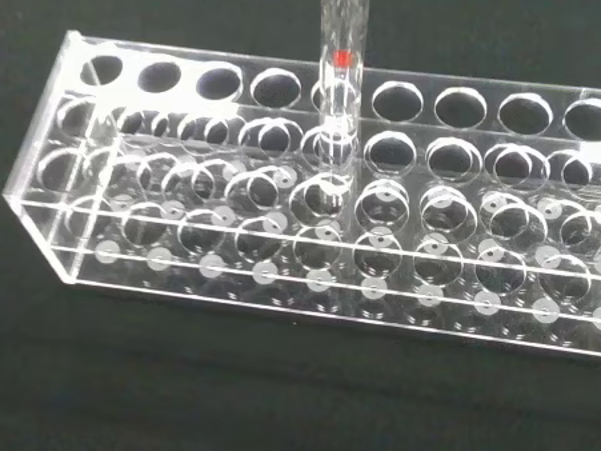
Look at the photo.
Input: How do the spot at [299, 10] and the test tube compare, which is closer to the camera? (Use "none" if it's out of view.)
Output: test tube
Input: Any rack in view? (Y/N)
Output: Y.
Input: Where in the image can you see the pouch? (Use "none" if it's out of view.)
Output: none
Input: which is nearer, the spot at [599, 10] or the spot at [497, 148]
Output: spot at [497, 148]
